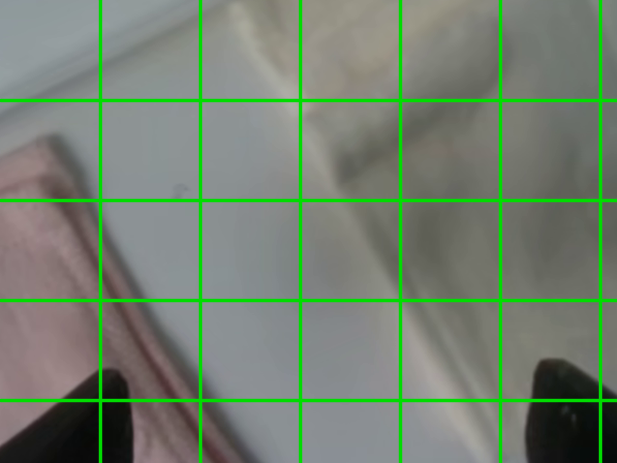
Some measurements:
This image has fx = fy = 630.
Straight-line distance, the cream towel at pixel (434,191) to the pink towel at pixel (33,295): 4.4 in.
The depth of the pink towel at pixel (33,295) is 6.4 in.
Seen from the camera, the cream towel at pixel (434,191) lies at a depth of 7.0 in.
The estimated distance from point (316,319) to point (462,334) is 1.7 in.
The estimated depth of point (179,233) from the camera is 6.6 in.
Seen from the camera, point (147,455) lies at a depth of 6.7 in.
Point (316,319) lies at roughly 6.9 in from the camera.
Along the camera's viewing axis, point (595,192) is 7.2 in out.
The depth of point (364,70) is 6.7 in.
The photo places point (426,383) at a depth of 7.2 in.
